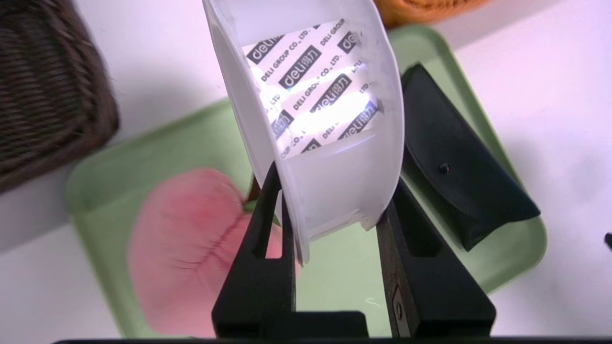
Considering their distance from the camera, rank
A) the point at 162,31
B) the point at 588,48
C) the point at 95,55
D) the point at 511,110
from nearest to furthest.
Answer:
the point at 95,55 → the point at 162,31 → the point at 511,110 → the point at 588,48

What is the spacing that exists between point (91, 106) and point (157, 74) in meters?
0.13

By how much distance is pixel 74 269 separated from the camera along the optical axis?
10.09 inches

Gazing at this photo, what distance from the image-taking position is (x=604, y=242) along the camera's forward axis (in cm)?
31.6

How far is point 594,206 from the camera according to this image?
0.32m

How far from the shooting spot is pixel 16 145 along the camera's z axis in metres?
0.25

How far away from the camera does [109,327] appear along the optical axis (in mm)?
254

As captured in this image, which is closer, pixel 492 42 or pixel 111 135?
pixel 111 135

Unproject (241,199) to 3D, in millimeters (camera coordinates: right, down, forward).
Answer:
(-44, 18, 211)

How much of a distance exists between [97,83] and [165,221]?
0.296 ft

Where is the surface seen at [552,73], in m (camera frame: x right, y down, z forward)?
(0.273, -0.111, 0.336)

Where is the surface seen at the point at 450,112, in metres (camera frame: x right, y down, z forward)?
(0.128, -0.054, 0.270)

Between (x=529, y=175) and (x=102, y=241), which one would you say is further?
(x=529, y=175)

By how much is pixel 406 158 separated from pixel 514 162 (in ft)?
0.41

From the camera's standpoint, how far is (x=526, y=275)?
0.989 ft

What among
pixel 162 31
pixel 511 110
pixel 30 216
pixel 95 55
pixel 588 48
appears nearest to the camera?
pixel 95 55

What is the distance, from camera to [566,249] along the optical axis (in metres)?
0.31

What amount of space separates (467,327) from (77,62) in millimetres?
227

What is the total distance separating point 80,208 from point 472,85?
1.290 ft

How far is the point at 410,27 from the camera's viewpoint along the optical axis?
0.32 m

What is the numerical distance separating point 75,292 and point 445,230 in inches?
13.09

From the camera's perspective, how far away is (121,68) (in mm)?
290
